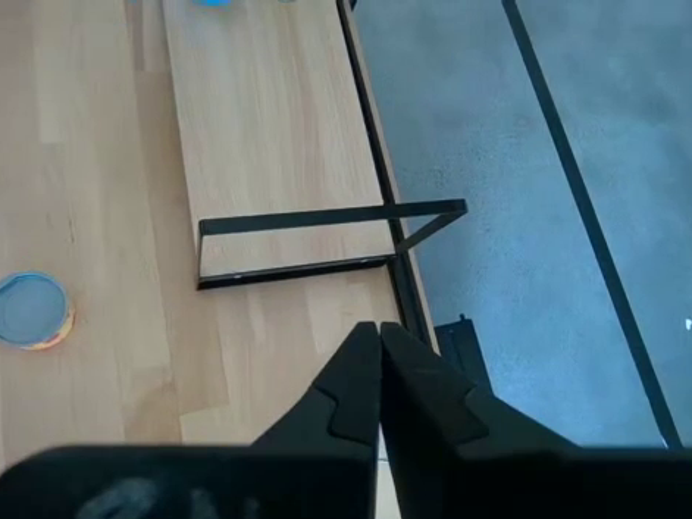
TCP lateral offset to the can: 0.262 m left
